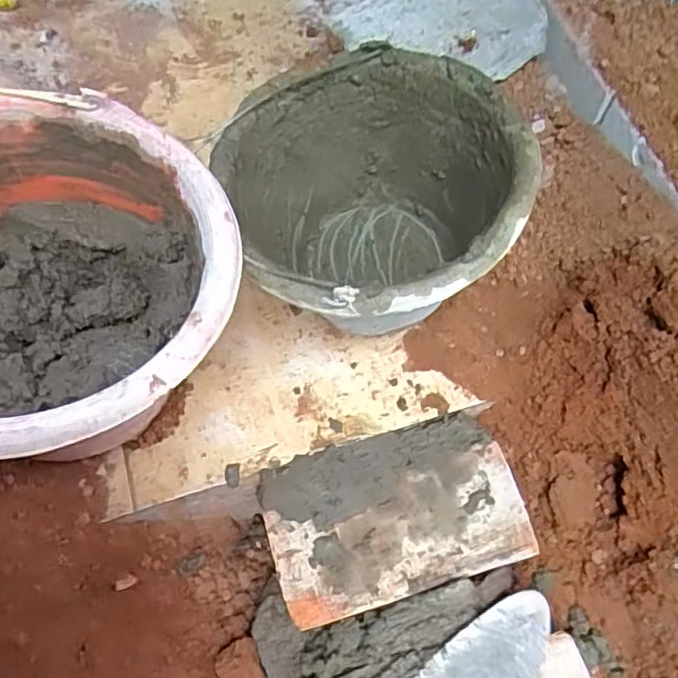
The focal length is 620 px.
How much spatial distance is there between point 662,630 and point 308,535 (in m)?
0.305

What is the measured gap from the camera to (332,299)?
0.440 meters

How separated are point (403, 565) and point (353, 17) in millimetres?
568

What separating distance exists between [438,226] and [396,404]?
19.1 centimetres

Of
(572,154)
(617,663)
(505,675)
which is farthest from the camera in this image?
(572,154)

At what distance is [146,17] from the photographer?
803mm

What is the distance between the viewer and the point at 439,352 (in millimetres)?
608

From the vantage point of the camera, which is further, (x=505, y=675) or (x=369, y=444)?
(x=369, y=444)

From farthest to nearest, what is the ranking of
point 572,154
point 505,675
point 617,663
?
point 572,154, point 617,663, point 505,675

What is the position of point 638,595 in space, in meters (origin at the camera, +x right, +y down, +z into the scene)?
(0.252, 0.216, 0.523)

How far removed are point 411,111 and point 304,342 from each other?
0.240 meters

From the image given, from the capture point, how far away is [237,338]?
616 millimetres

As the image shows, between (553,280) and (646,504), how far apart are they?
0.223 m

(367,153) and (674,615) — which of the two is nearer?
(674,615)

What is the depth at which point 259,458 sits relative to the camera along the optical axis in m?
0.564

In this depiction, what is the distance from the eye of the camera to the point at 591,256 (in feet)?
1.976

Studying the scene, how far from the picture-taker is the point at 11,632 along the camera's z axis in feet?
1.663

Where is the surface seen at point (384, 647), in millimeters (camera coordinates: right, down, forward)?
(37, 254, 512)

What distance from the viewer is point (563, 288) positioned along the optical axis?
0.604 meters

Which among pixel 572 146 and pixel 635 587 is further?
pixel 572 146

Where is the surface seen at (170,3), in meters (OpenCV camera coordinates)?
(-0.223, -0.443, 0.822)

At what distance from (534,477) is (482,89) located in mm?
347

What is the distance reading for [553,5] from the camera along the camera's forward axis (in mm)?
675
